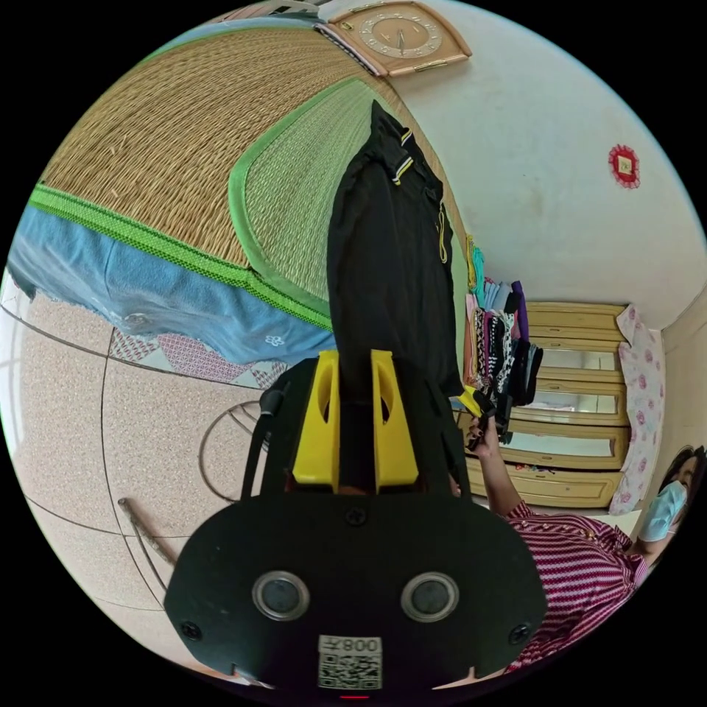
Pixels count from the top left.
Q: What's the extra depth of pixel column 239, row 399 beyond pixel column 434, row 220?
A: 102 mm
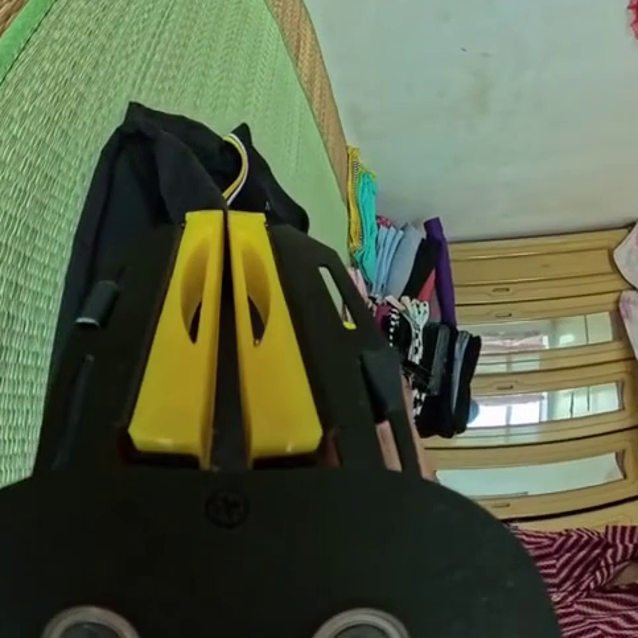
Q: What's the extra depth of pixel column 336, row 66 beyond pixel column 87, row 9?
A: 611 mm
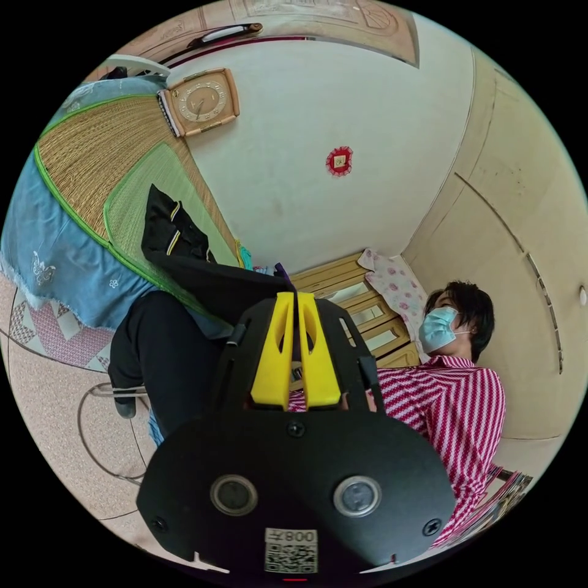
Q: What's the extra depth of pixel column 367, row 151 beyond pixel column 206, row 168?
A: 150 mm
